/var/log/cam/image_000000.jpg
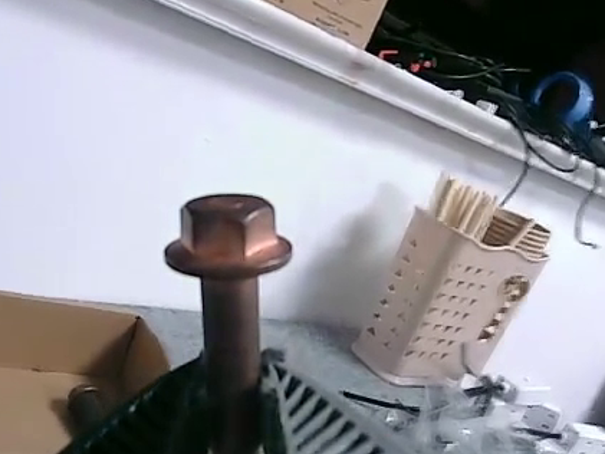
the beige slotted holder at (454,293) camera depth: 630 mm
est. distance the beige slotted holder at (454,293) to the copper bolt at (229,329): 541 mm
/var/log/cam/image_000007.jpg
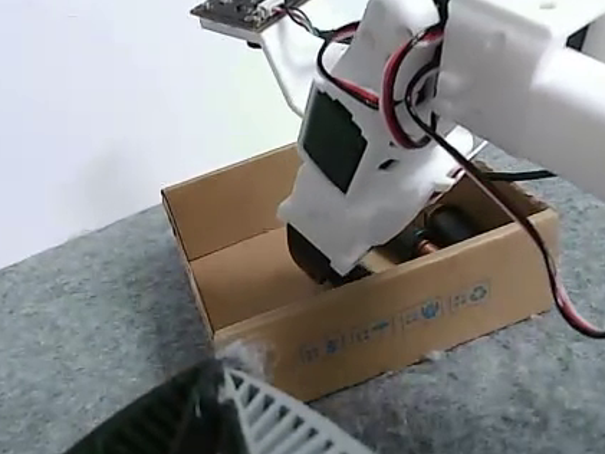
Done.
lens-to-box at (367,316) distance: 266 mm
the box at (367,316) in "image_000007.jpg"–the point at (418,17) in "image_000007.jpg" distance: 125 mm
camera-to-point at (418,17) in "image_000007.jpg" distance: 183 mm
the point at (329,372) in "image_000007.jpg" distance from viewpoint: 274 mm
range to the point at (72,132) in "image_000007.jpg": 431 mm
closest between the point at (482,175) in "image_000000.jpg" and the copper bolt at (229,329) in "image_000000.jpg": the copper bolt at (229,329) in "image_000000.jpg"
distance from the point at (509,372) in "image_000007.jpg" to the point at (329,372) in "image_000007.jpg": 73 mm
